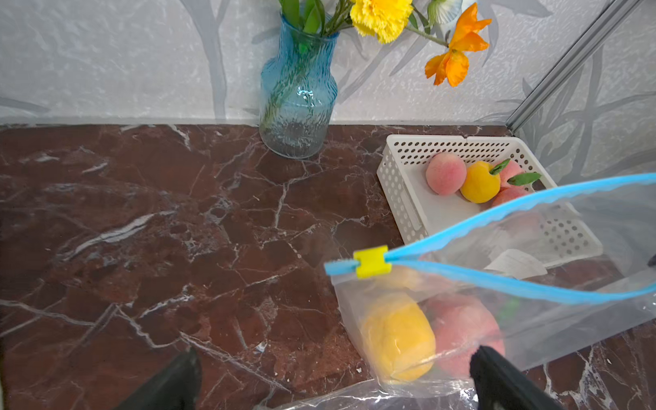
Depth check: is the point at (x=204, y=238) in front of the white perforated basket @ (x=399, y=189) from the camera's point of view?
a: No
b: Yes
b
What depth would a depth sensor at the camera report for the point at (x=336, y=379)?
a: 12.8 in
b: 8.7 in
a
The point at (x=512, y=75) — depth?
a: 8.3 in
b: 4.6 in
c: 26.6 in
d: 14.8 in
c
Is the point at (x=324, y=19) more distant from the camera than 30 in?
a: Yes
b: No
b
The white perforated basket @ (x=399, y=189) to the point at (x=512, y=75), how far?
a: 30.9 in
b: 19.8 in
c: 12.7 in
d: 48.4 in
b
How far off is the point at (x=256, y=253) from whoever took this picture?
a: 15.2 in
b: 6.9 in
a
